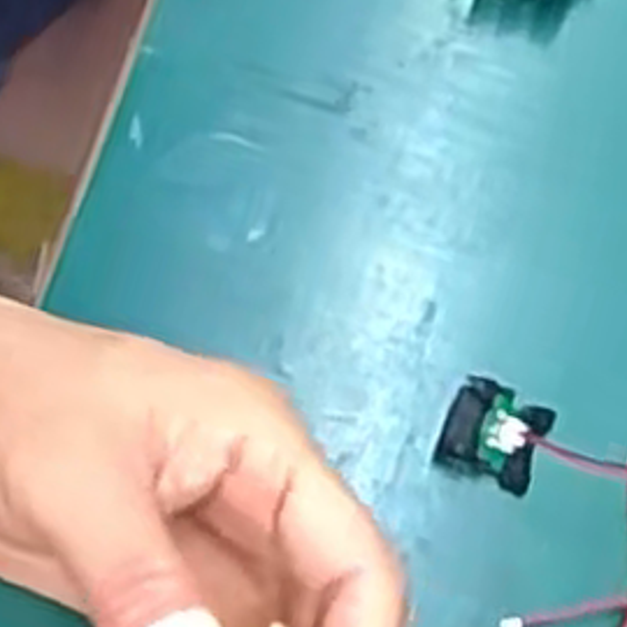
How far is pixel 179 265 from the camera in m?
0.376

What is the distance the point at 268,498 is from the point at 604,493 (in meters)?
0.103

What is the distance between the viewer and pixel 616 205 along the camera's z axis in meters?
0.385

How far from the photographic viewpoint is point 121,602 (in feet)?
0.913

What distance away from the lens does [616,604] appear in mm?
359

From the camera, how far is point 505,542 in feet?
1.215

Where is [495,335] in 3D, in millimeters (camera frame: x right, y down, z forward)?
(43, 5, 375)

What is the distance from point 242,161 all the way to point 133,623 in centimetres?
14.1

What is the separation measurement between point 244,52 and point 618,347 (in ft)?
0.384

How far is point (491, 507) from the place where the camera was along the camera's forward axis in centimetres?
37.2

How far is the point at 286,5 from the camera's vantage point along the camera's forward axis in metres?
0.393

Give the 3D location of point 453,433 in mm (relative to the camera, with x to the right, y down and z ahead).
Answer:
(32, 27, 361)

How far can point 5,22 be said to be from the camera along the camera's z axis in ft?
3.441

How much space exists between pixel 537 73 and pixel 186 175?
9.4cm

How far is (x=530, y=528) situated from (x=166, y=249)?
109mm

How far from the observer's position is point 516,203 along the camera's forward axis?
1.261ft

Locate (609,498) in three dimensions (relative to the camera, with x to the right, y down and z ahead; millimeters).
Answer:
(69, 43, 371)

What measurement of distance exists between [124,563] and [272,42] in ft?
0.526
